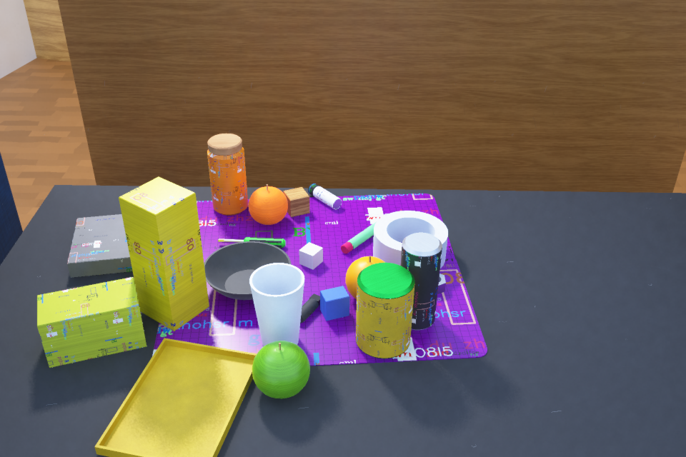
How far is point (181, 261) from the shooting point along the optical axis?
96.7 cm

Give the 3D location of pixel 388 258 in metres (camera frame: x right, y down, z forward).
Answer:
(0.069, 0.046, 1.108)

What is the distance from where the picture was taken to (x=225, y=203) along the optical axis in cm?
123.2

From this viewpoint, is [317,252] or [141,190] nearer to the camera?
[141,190]

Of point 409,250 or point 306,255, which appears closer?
point 409,250

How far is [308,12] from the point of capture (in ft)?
4.516

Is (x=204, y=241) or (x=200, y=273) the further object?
(x=204, y=241)

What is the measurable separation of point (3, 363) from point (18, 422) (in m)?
0.113

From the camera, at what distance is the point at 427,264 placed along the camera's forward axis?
3.095ft

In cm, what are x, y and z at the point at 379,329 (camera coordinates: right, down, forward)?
(4.7, 13.0, 93.1)

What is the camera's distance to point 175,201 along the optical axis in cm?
92.5

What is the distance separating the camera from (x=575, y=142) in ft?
4.991

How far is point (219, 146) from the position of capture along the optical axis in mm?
1181

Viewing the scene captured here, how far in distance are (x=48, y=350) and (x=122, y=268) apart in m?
0.208

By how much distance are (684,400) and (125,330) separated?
2.362ft

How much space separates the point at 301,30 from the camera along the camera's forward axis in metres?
1.396

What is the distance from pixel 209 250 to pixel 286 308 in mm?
291

